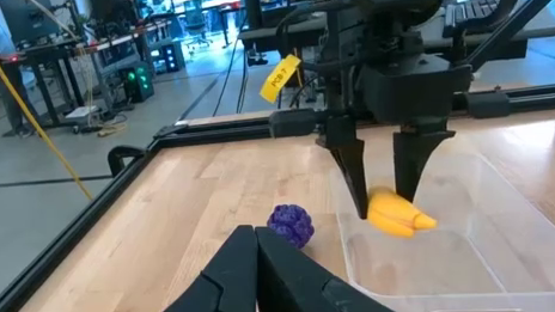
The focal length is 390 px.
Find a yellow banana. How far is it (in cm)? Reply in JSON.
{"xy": [395, 216], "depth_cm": 30.1}
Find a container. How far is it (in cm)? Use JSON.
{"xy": [494, 267], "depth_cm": 33.6}
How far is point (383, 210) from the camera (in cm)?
31.0
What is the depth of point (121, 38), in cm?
430.2
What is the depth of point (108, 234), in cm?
50.8
